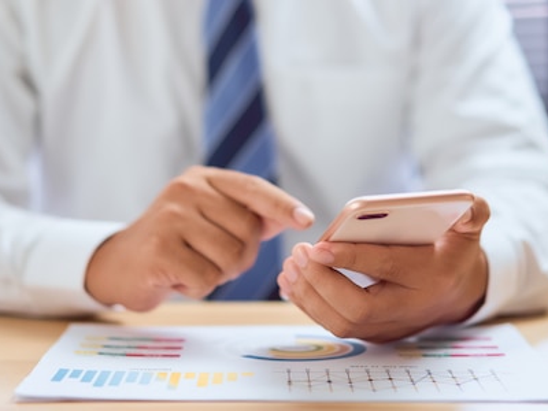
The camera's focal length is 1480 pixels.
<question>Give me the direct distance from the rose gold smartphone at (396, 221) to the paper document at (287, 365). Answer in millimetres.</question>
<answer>98 mm</answer>
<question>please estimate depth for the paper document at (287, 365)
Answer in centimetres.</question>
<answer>78.6 cm.</answer>
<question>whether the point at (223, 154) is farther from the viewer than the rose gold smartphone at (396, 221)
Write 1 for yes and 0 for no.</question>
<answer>1</answer>
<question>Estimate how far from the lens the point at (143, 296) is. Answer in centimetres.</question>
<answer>The depth is 89.4 cm.</answer>
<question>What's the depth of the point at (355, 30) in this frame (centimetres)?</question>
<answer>Roughly 115.9 cm from the viewpoint.</answer>
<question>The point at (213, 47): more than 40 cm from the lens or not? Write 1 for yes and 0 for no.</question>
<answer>1</answer>
